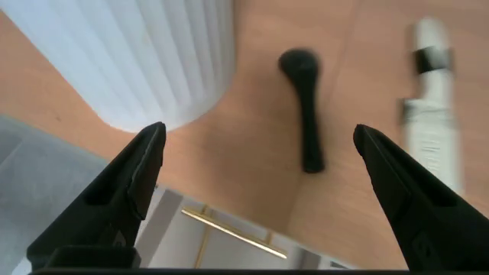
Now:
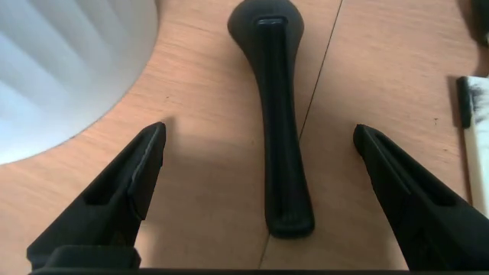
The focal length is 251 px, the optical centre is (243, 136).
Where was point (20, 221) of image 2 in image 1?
[167, 164]
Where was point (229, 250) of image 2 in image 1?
[282, 185]
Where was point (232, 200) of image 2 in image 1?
[283, 160]
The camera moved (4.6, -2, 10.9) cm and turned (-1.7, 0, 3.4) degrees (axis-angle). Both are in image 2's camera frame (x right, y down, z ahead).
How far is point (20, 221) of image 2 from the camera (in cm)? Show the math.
Same point in image 1: (167, 164)
Lens distortion: small
Corrected for the turn = (167, 164) rotated by (1.7, 0, -3.4) degrees = (169, 161)
Disparity in x = 169 - 20 = 149 px
Pixels from centre = 169 - 243 = -74 px
Depth = (focal length × move right - pixels from centre × move ahead) / disparity = (251 × 4.6 - (-74) × 10.9) / 149 = (1154.6 - (-806.6)) / 149 = 1961.2 / 149 = 13.2 cm
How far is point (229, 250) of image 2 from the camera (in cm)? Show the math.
Same point in image 1: (282, 185)
Lens distortion: small
Corrected for the turn = (282, 185) rotated by (1.7, 0, -3.4) degrees = (284, 175)
Disparity in y = 175 - 250 = -75 px
Pixels from centre = 175 - 136 = 39 px
Depth = (focal length × move down - pixels from centre × move ahead) / disparity = (251 × (-2) - 39 × 10.9) / (-75) = (-502 - 425.1) / (-75) = -927.1 / (-75) = 12.4 cm
